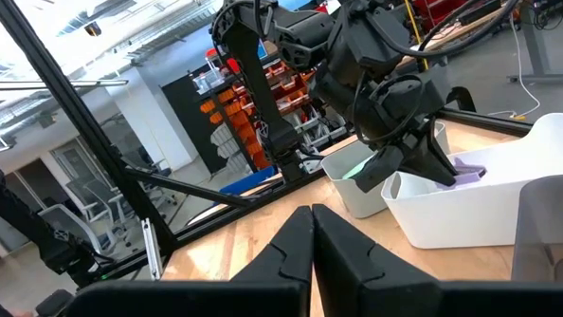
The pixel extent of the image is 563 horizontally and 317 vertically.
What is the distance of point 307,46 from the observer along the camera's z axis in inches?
14.78

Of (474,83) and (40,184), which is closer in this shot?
(474,83)

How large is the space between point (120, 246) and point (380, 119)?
3936 mm

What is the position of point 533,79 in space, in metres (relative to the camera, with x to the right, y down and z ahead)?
(2.274, -0.714, 2.757)

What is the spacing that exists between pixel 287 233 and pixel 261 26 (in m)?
0.43

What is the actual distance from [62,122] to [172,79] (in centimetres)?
165.4

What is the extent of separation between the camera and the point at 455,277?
1.060 ft

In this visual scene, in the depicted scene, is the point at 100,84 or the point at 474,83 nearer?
the point at 474,83

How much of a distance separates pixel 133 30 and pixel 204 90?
2.13 m

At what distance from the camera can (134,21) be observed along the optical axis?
424.0 centimetres

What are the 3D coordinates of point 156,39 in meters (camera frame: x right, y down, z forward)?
(-1.849, -1.760, 4.542)

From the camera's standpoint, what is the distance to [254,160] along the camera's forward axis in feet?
9.47

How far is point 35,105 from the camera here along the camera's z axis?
4.20m

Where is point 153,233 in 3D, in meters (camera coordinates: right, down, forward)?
(-0.310, 0.180, 0.732)

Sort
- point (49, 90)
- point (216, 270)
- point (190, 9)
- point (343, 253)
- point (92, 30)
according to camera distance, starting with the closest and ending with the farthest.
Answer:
point (343, 253)
point (216, 270)
point (49, 90)
point (92, 30)
point (190, 9)

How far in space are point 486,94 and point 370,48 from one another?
330.4 centimetres

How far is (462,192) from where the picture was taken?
312 millimetres

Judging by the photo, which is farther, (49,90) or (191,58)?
(191,58)

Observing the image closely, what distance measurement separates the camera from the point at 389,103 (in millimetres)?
351

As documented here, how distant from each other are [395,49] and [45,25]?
471.1 centimetres

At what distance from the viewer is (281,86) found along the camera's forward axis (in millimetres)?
2422

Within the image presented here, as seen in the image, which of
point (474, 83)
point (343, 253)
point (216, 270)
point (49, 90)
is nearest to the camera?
point (343, 253)

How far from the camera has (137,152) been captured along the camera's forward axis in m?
4.82
